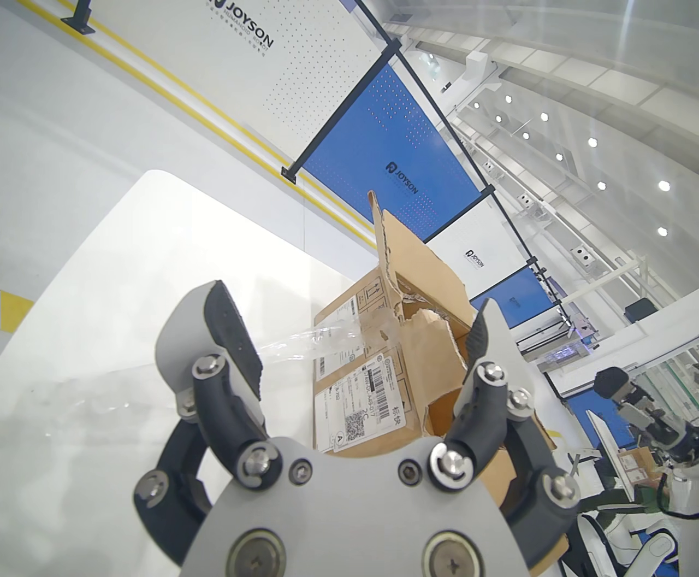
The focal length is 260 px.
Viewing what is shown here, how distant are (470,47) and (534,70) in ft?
5.361

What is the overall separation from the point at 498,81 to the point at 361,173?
274.86 inches

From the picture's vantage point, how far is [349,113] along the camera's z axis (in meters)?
1.811

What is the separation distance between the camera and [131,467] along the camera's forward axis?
19.8 cm

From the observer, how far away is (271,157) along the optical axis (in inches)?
78.44

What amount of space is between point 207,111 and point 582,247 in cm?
716.4

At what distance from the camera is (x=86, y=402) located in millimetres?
200

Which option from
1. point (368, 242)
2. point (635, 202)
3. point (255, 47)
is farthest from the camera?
point (635, 202)

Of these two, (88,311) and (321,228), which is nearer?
(88,311)

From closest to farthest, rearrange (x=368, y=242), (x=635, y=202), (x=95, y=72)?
1. (x=95, y=72)
2. (x=368, y=242)
3. (x=635, y=202)

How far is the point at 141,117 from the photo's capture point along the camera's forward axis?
4.094 ft

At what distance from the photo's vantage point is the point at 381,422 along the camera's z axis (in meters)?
0.265

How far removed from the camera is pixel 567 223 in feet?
19.307

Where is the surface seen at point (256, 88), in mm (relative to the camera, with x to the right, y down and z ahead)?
(-651, -1310, 1644)

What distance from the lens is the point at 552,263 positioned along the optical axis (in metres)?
5.687

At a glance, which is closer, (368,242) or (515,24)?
(368,242)

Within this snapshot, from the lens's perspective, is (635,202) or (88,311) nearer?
(88,311)

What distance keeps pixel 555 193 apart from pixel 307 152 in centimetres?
697.2

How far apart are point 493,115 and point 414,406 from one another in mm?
8794

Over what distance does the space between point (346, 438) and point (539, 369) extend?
6.114 meters

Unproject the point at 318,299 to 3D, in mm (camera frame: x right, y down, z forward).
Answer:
(-70, 19, 503)

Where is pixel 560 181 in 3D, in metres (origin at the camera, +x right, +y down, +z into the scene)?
(5.093, -2.679, 6.245)

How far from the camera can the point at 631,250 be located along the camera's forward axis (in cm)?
518.9
